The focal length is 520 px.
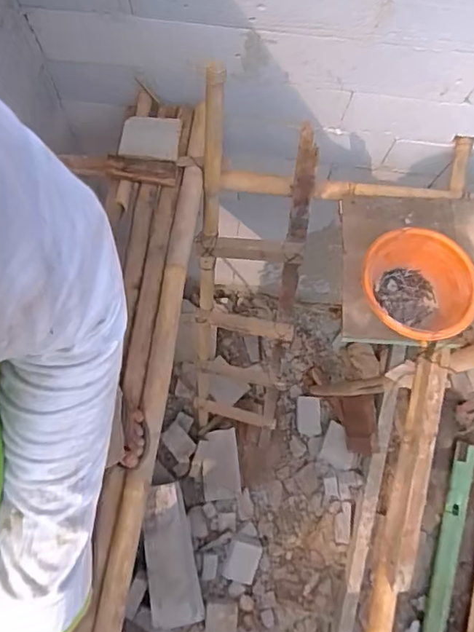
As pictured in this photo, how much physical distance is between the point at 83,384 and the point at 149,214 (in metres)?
1.220

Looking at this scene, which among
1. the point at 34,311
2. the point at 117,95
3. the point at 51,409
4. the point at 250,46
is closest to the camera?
the point at 34,311

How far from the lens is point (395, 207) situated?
1480 mm

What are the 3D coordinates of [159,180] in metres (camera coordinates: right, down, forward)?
(-0.226, -0.400, 1.444)

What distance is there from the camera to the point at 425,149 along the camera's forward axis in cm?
174.1

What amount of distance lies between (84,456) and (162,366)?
1.019m

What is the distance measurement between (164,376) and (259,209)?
48.41 inches

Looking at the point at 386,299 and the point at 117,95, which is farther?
the point at 117,95

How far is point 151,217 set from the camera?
149.0cm

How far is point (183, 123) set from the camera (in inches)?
58.89

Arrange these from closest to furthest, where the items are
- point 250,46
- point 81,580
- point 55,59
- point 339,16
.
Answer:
point 81,580 < point 339,16 < point 250,46 < point 55,59

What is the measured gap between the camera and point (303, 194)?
1467 millimetres

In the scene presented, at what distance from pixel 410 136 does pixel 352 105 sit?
0.857 feet

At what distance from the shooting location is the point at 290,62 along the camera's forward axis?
132.6 cm

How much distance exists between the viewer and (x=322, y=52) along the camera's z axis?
127.8 centimetres

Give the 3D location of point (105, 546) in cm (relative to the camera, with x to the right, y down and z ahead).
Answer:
(-29.3, 48.7, 127.9)

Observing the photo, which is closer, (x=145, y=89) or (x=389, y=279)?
(x=389, y=279)

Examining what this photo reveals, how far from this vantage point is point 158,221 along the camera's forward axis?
146.0 cm

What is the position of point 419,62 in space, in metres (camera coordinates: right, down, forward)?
(0.504, -0.697, 1.311)

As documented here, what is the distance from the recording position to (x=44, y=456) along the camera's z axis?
355 millimetres

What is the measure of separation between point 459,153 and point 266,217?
97.9 centimetres

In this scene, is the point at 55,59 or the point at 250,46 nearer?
the point at 250,46

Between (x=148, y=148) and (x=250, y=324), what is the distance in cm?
88.3
